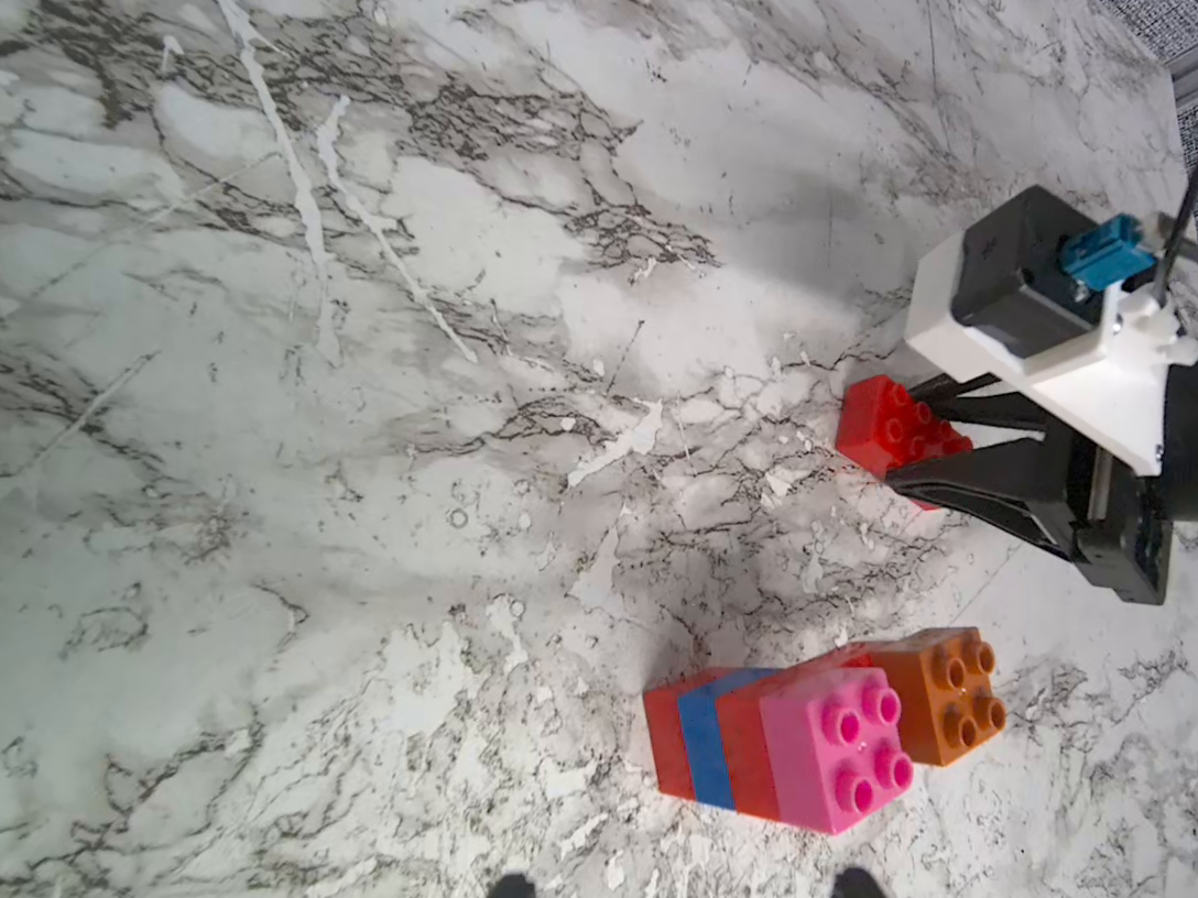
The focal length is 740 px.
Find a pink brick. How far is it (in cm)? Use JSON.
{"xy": [829, 718], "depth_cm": 18.0}
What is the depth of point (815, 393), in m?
0.307
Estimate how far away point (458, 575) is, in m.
0.208
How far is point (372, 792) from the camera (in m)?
0.186
